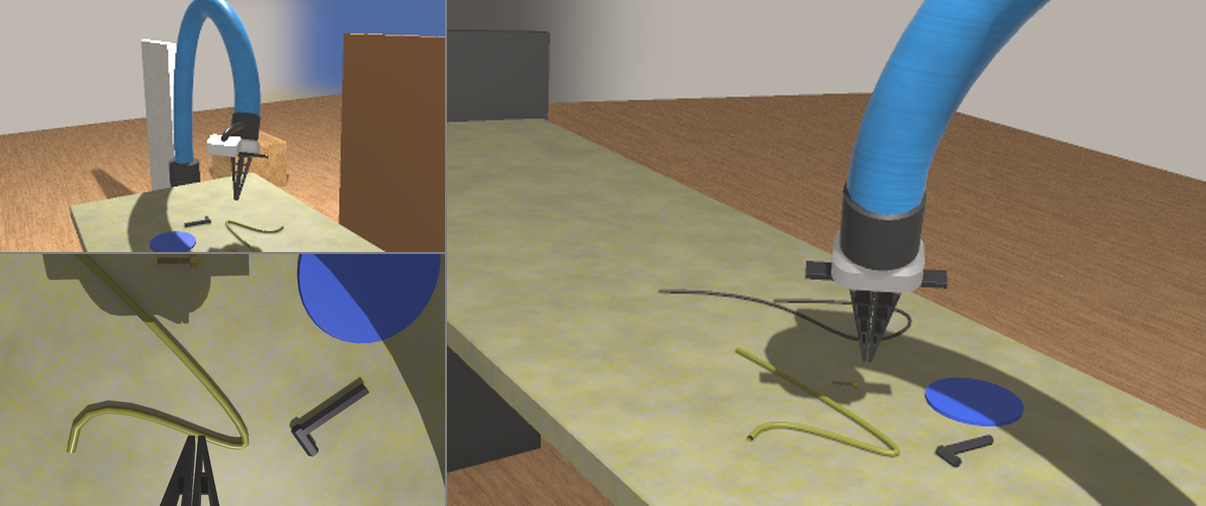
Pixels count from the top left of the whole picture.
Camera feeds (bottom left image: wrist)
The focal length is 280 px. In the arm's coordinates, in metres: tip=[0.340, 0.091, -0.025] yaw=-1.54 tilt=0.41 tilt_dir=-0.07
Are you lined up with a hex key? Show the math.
Hex key: pixel (324, 417)
Spot straight below the gripper: (199, 397)
Error right in the picture ≈ 0.085 m
Error up in the picture ≈ -0.014 m
Picture right, in the arm's axes = (cos(yaw), sin(yaw)) = (cos(-1.54), sin(-1.54)) = (0.031, -1.000)
Picture up, in the arm's axes = (-sin(yaw), cos(yaw)) = (1.000, 0.031)
Move = error right · picture right + error up · picture up = 0.085 · (0.031, -1.000) + (-0.014) · (1.000, 0.031) = (-0.011, -0.085) m
Goal = tip + move = (0.340, 0.091) + (-0.011, -0.085) = (0.329, 0.006) m
Length of the move = √((-0.011)² + (-0.085)²) = 0.086 m
Lined up (within 0.02 m)? 0.086 ≥ 0.02, so no
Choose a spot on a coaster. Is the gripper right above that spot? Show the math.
Coaster: pixel (366, 292)
Spot straight below the gripper: (199, 397)
Error right in the picture ≈ 0.106 m
Error up in the picture ≈ 0.069 m
Picture right, in the arm's axes = (cos(yaw), sin(yaw)) = (cos(-1.54), sin(-1.54)) = (0.031, -1.000)
Picture up, in the arm's axes = (-sin(yaw), cos(yaw)) = (1.000, 0.031)
Move = error right · picture right + error up · picture up = 0.106 · (0.031, -1.000) + 0.069 · (1.000, 0.031) = (0.072, -0.104) m
Goal = tip + move = (0.340, 0.091) + (0.072, -0.104) = (0.412, -0.013) m
Length of the move = √(0.072² + (-0.104)²) = 0.126 m
Lined up (within 0.02 m)? 0.126 ≥ 0.02, so no
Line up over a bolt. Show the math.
Bolt: pixel (179, 260)
Spot straight below the gripper: (199, 397)
Error right in the picture ≈ -0.011 m
Error up in the picture ≈ 0.086 m
Picture right, in the arm's axes = (cos(yaw), sin(yaw)) = (cos(-1.54), sin(-1.54)) = (0.031, -1.000)
Picture up, in the arm's axes = (-sin(yaw), cos(yaw)) = (1.000, 0.031)
Move = error right · picture right + error up · picture up = -0.011 · (0.031, -1.000) + 0.086 · (1.000, 0.031) = (0.086, 0.014) m
Goal = tip + move = (0.340, 0.091) + (0.086, 0.014) = (0.426, 0.105) m
Length of the move = √(0.086² + 0.014²) = 0.087 m
Lined up to begin with (within 0.02 m)? 0.087 ≥ 0.02, so no
